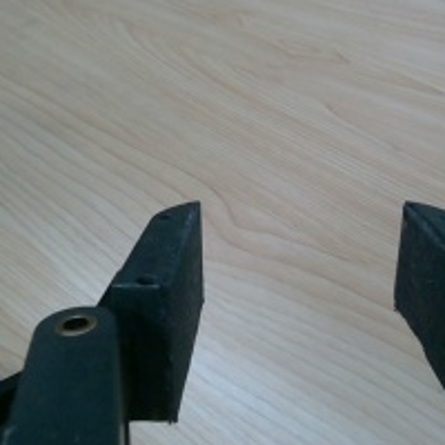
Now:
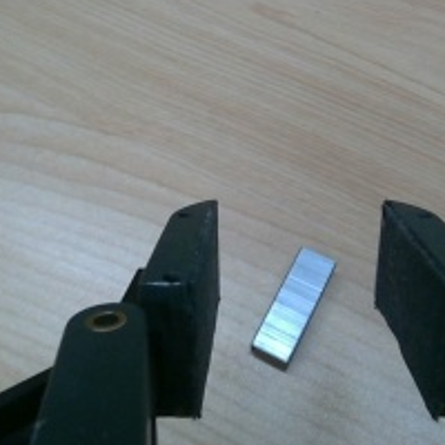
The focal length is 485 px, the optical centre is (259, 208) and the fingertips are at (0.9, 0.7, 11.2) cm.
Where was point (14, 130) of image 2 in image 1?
[266, 247]
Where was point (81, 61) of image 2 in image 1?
[317, 195]
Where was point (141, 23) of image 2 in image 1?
[365, 168]
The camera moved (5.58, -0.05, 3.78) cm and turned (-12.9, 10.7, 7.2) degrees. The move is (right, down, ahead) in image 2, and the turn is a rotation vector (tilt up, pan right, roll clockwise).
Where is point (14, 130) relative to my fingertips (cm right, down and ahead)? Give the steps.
Match in image 1: (266, 247)
Lens distortion: small
Without the rotation = (266, 247) rotated by (12.9, -10.7, -7.2) degrees = (172, 142)
Disparity in x = 172 - 14 = 158 px
Pixels from centre = 172 - 259 = -87 px
Depth = (focal length * move right - pixels from centre * move ahead) / disparity = (485 * 5.58 - (-87) * 3.78) / 158 = (2706.3 - (-328.86)) / 158 = 3035.16 / 158 = 19.2 cm
Right of the camera = (x - centre x) * depth / focal length = (14 - 259) * 19.2 / 485 = -9.7 cm
Down from the camera = (y - centre y) * depth / focal length = (130 - 208) * 19.2 / 485 = -3.1 cm
From the fingertips = (right, down, depth) - fingertips = (-9.7, -3.1, 19.2) - (0.9, 0.7, 11.2) = (-10.6, -3.8, 8.0) cm
Would the fingertips close on that exact spot? no
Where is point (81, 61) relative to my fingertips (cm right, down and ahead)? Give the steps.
Match in image 1: (317, 195)
Lens distortion: small
Without the rotation = (317, 195) rotated by (12.9, -10.7, -7.2) degrees = (217, 82)
Disparity in x = 217 - 81 = 136 px
Pixels from centre = 217 - 259 = -42 px
Depth = (focal length * move right - pixels from centre * move ahead) / disparity = (485 * 5.58 - (-42) * 3.78) / 136 = (2706.3 - (-158.76)) / 136 = 2865.06 / 136 = 21.1 cm
Right of the camera = (x - centre x) * depth / focal length = (81 - 259) * 21.1 / 485 = -7.7 cm
Down from the camera = (y - centre y) * depth / focal length = (61 - 208) * 21.1 / 485 = -6.4 cm
From the fingertips = (right, down, depth) - fingertips = (-7.7, -6.4, 21.1) - (0.9, 0.7, 11.2) = (-8.6, -7.1, 9.9) cm
Would the fingertips close on that exact spot? no
